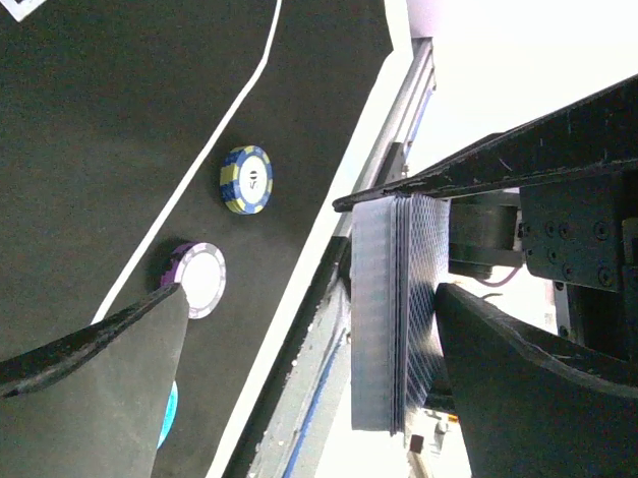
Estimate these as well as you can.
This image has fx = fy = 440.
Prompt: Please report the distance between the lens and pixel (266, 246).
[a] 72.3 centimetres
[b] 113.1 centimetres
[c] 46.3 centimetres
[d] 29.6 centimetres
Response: d

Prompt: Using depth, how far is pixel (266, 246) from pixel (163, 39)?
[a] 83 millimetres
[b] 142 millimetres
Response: b

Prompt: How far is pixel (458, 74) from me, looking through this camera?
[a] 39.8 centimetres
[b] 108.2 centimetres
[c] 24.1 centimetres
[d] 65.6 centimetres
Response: d

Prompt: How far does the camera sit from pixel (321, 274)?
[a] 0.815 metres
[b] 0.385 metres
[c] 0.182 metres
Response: b

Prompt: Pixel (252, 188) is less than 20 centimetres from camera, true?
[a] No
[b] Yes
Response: a

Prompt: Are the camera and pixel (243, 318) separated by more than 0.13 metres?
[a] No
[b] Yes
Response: b

